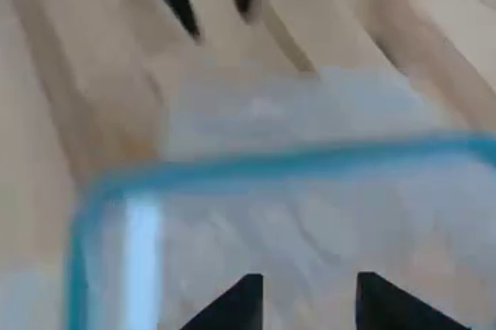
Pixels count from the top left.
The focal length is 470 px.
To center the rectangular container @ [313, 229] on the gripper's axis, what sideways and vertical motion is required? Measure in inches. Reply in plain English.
You'd move 0.4 inches to the right and 1.2 inches down.
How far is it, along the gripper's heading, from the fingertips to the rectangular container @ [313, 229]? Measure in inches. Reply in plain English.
4.7 inches or so.
